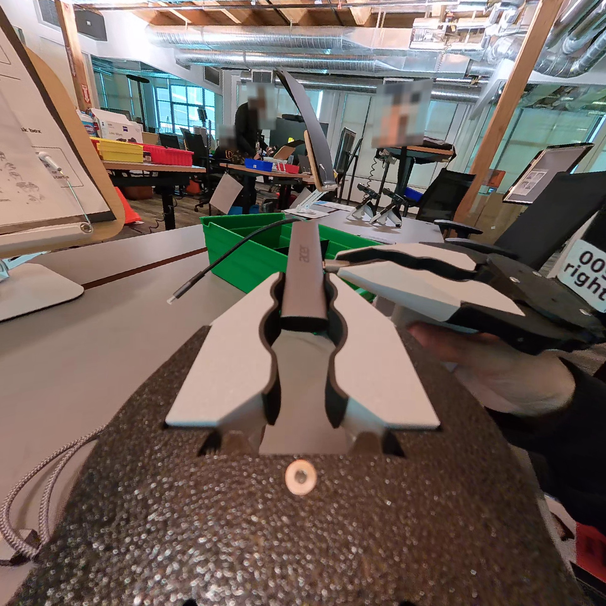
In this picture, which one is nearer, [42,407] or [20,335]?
[42,407]

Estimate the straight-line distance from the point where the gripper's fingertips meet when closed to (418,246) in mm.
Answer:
85

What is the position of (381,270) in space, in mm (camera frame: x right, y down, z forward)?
(43, -18, 140)

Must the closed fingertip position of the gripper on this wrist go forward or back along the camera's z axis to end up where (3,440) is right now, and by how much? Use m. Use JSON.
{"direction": "forward", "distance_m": 0.037}

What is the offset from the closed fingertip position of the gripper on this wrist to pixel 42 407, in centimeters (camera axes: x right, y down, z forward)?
(-22.2, 10.4, 6.4)

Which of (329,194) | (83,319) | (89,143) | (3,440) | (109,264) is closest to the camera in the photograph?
(3,440)

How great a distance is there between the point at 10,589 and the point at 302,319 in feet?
0.679

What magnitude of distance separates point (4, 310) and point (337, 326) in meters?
0.433

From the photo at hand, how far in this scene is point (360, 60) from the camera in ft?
16.377

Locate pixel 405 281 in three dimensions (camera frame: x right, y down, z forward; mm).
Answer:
(55, -12, 137)

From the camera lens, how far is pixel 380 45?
4.399m

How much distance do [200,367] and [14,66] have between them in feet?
1.525

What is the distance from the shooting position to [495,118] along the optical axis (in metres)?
2.907

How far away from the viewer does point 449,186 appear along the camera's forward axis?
2.433 meters

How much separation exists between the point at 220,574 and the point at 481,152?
13.665 ft

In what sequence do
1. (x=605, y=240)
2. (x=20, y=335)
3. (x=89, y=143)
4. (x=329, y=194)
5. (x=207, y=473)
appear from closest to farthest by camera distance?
(x=207, y=473) → (x=605, y=240) → (x=20, y=335) → (x=89, y=143) → (x=329, y=194)

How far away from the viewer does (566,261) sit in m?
0.176

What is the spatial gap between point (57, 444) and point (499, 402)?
0.324 m

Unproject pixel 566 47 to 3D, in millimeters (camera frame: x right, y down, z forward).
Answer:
(3148, -3057, 3042)

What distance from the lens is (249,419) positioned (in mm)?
68

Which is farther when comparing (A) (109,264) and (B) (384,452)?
(A) (109,264)

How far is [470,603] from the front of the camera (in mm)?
37

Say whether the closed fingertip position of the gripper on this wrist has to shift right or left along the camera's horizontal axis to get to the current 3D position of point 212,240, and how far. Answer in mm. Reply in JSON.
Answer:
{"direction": "left", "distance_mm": 159}

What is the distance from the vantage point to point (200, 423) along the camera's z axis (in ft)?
0.208

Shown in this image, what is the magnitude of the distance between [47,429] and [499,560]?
29.0 centimetres

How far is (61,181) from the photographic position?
1.020ft

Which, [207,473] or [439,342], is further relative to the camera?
[439,342]
